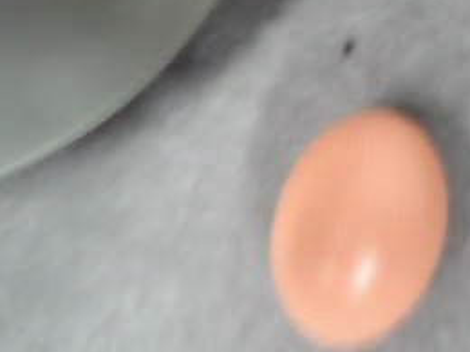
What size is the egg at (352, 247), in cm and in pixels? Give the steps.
Physical size ≈ 6.2 cm
Edges: (320, 344), (398, 111)
Apparent size = √((398 - 320)² + (344 - 111)²) = 246 px
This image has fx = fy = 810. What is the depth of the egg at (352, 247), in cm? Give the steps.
Distance = focal length · physical size / apparent size = 810 · 6.2 / 246 = 20.4 cm
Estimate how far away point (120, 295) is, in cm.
23.7
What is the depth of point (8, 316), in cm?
24.1
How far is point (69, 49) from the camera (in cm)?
17.1
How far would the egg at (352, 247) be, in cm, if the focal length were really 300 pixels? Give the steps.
Distance = focal length · physical size / apparent size = 300 · 6.2 / 246 = 7.6 cm
